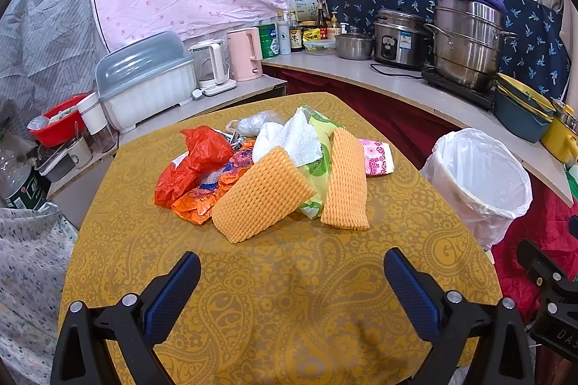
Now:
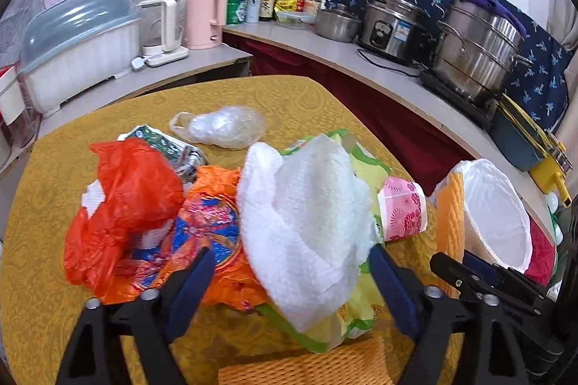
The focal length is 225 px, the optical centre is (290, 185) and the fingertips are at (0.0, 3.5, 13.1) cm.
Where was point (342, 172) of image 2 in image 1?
[298, 121]
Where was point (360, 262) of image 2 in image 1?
[306, 162]
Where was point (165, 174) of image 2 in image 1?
[223, 141]
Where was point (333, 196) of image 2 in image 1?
[292, 129]
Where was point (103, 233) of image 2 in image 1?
[186, 168]
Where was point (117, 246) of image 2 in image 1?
[193, 174]
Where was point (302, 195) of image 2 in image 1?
[283, 135]
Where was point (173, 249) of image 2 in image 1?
[223, 172]
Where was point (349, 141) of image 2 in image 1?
[309, 111]
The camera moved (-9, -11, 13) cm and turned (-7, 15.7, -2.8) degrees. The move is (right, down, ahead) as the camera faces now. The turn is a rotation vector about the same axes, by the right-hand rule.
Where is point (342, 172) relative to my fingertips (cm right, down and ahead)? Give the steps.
In image 1: (298, 121)
Lens distortion: small
With the camera's turn undone = (298, 121) rotated by (7, -15.7, 2.8) degrees = (238, 87)
Disparity in x = 238 − 342 = -104 px
Pixels from centre = 238 − 290 = -52 px
Depth = (focal length × move right − pixels from centre × move ahead) / disparity = (225 × (-9) − (-52) × 13) / (-104) = (-2025 − (-676)) / (-104) = -1349 / (-104) = 13.0 cm
Right of the camera = (x − centre x) × depth / focal length = (342 − 290) × 13.0 / 225 = 3.0 cm
Down from the camera = (y − centre y) × depth / focal length = (172 − 185) × 13.0 / 225 = -0.8 cm
From the fingertips = (right, down, depth) − fingertips = (3.0, -0.8, 13.0) − (0.0, 3.5, 13.1) = (3.0, -4.3, -0.1) cm
Would the fingertips close on that exact spot? no
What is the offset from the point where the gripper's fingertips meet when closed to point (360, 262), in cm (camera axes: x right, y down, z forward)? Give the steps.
In image 1: (306, 162)
Lens distortion: small
With the camera's turn undone = (306, 162) rotated by (7, -15.7, 2.8) degrees = (245, 132)
Disparity in y = 132 − 262 = -130 px
Pixels from centre = 132 − 185 = -53 px
Depth = (focal length × move down − pixels from centre × move ahead) / disparity = (225 × (-11) − (-53) × 13) / (-130) = (-2475 − (-689)) / (-130) = -1786 / (-130) = 13.7 cm
Right of the camera ≈ 4.7 cm
Down from the camera ≈ 5.1 cm
From the fingertips = (right, down, depth) − fingertips = (4.7, 5.1, 13.7) − (0.0, 3.5, 13.1) = (4.7, 1.6, 0.6) cm
Would the fingertips close on that exact spot? maybe
